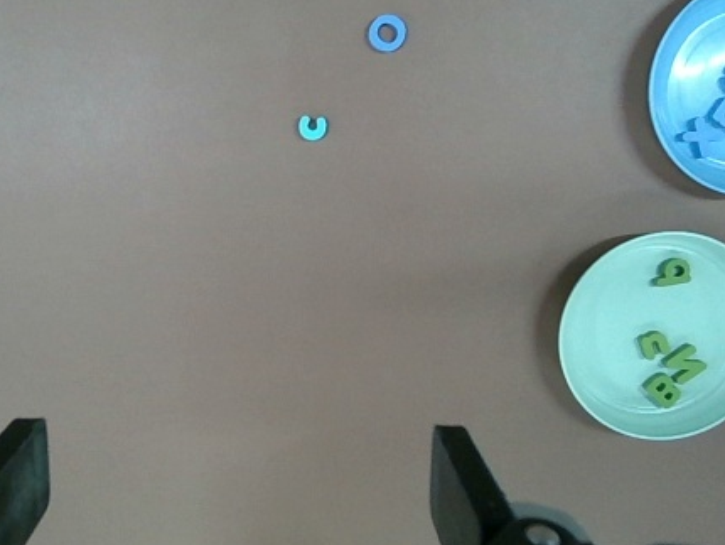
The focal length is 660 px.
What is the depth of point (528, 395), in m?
0.633
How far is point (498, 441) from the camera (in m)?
0.639
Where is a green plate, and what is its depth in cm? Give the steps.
Pixel: (668, 321)
Endpoints: (667, 232), (667, 439)
Apparent span = 439 - 232 = 207 px
True span ≈ 19.9 cm
Distance from the camera = focal length × true span / apparent span = 660 × 19.9 / 207 = 63.4 cm
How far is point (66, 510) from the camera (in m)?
0.658
